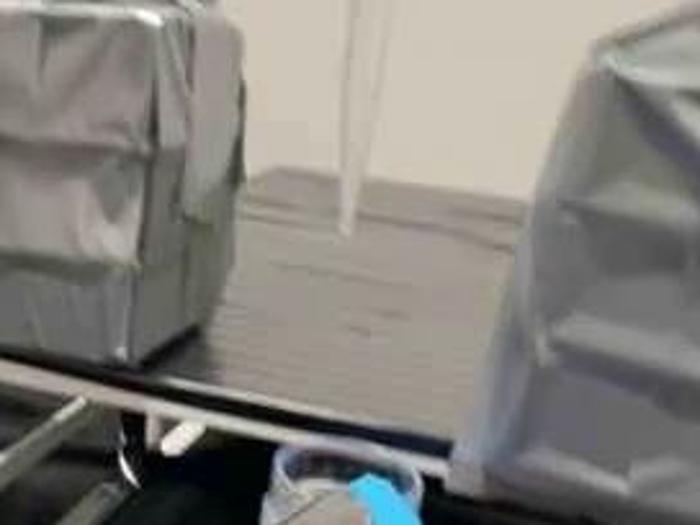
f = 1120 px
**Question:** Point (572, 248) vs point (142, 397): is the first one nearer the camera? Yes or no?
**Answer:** Yes.

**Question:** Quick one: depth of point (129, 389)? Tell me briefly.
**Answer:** Maybe 365 mm.

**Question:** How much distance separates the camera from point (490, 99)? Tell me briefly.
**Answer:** I'd estimate 848 mm.

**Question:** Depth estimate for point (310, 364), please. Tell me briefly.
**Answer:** It's 404 mm away.

